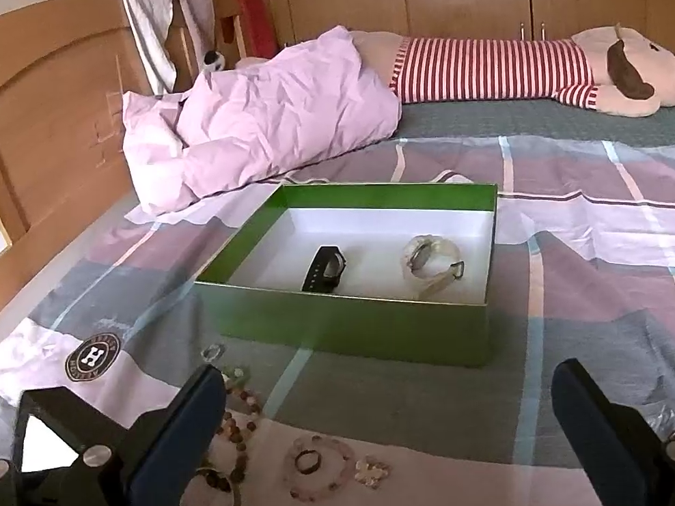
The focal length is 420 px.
Determine whether the box is narrower than 10 cm. Write 1 for yes and 0 for no.
Answer:
0
Compute the depth of the box in camera coordinates. [centimetres]
Answer:
Maybe 35.0 cm.
